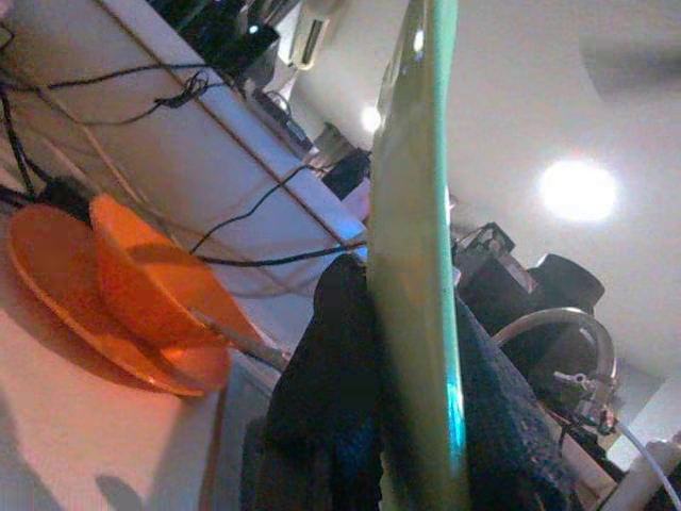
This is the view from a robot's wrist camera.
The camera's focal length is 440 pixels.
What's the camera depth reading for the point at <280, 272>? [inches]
22.9 inches.
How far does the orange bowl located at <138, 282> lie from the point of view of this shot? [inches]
11.5 inches.
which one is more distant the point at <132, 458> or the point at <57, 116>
The point at <57, 116>.
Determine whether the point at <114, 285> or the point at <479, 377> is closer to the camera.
The point at <479, 377>.
